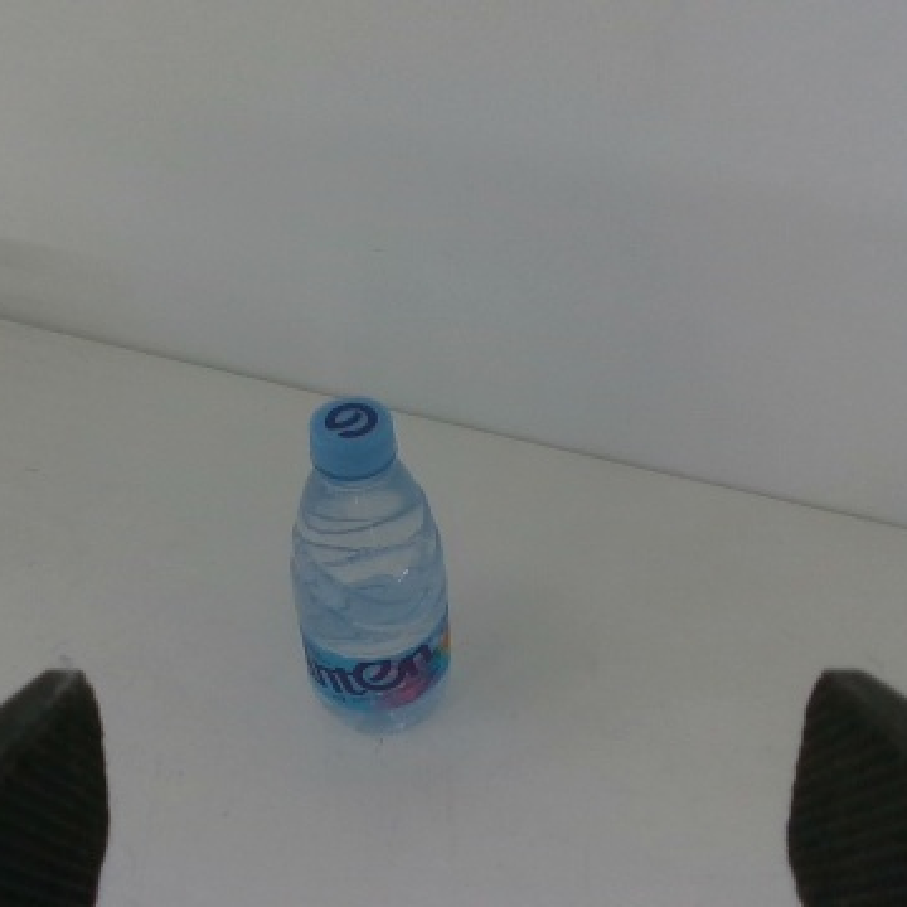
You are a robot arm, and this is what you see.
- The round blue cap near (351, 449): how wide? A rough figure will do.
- Approx. 3 centimeters.
